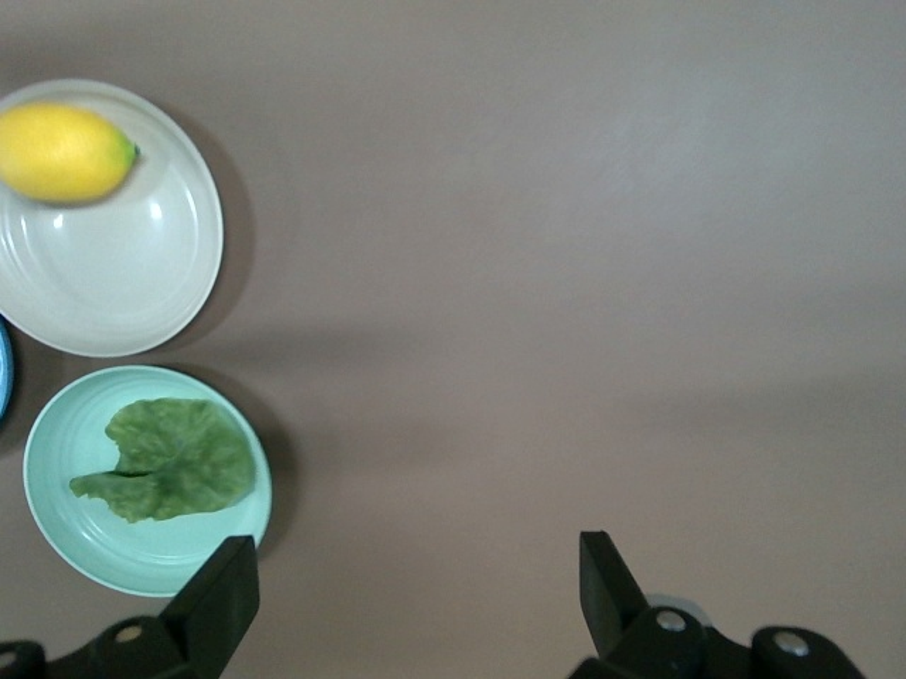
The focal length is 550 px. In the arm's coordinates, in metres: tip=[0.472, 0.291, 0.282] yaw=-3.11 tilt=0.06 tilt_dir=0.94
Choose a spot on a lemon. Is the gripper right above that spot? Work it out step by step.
Lemon: pixel (64, 152)
Going straight down, the gripper lands at: (453, 357)
Gap right in the picture ≈ -0.262 m
Gap up in the picture ≈ 0.157 m
Picture right, in the arm's axes = (cos(yaw), sin(yaw)) = (cos(-3.11), sin(-3.11)) = (-1.000, -0.032)
Picture up, in the arm's axes = (-sin(yaw), cos(yaw)) = (0.032, -1.000)
Move = gap right × picture right + gap up × picture up = -0.262 × (-1.000, -0.032) + 0.157 × (0.032, -1.000) = (0.267, -0.149) m
New position = tip + move = (0.472, 0.291) + (0.267, -0.149) = (0.739, 0.142) m
Length of the move = √(0.267² + (-0.149)²) = 0.306 m
Lined up (within 0.02 m)? 0.306 ≥ 0.02, so no
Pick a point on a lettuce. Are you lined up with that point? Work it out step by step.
Lettuce: pixel (177, 460)
Going straight down, the gripper lands at: (453, 357)
Gap right in the picture ≈ -0.226 m
Gap up in the picture ≈ -0.080 m
Picture right, in the arm's axes = (cos(yaw), sin(yaw)) = (cos(-3.11), sin(-3.11)) = (-1.000, -0.032)
Picture up, in the arm's axes = (-sin(yaw), cos(yaw)) = (0.032, -1.000)
Move = gap right × picture right + gap up × picture up = -0.226 × (-1.000, -0.032) + (-0.080) × (0.032, -1.000) = (0.223, 0.087) m
New position = tip + move = (0.472, 0.291) + (0.223, 0.087) = (0.695, 0.378) m
Length of the move = √(0.223² + 0.087²) = 0.239 m
Lined up (within 0.02 m)? 0.239 ≥ 0.02, so no
